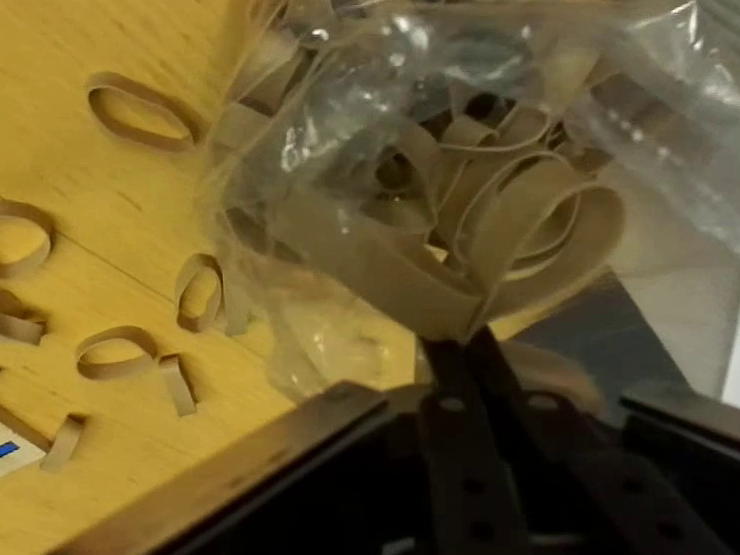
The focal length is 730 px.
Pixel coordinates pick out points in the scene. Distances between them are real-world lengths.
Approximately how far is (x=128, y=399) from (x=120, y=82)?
228 mm

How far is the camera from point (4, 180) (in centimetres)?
34.5

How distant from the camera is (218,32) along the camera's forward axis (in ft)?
1.072

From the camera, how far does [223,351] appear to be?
1.528ft

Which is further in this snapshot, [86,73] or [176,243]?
[176,243]

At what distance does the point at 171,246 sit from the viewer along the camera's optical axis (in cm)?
39.8

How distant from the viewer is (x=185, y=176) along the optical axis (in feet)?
1.214

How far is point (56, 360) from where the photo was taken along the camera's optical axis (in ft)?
1.421

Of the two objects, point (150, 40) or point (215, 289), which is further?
point (215, 289)

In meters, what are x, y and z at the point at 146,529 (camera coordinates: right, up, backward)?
(-0.028, -0.032, -0.091)

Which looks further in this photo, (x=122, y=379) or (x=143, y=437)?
(x=143, y=437)

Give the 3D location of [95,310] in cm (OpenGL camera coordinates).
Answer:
(-15.8, -1.9, -41.4)

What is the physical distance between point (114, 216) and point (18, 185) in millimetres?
48

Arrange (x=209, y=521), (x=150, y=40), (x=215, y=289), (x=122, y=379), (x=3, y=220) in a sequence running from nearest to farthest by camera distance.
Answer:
(x=209, y=521) < (x=150, y=40) < (x=3, y=220) < (x=215, y=289) < (x=122, y=379)

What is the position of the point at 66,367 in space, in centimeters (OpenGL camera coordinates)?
(-18.6, -5.5, -43.9)

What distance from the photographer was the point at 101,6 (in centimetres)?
30.5

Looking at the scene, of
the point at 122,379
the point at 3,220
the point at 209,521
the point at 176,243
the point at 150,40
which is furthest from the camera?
the point at 122,379

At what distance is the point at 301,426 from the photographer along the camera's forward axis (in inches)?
4.64

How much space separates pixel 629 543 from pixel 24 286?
37.5 cm

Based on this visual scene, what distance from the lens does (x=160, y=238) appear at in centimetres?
39.3

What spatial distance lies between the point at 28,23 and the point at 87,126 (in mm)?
52

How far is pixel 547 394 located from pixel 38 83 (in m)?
0.279

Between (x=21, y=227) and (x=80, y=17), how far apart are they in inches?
4.60
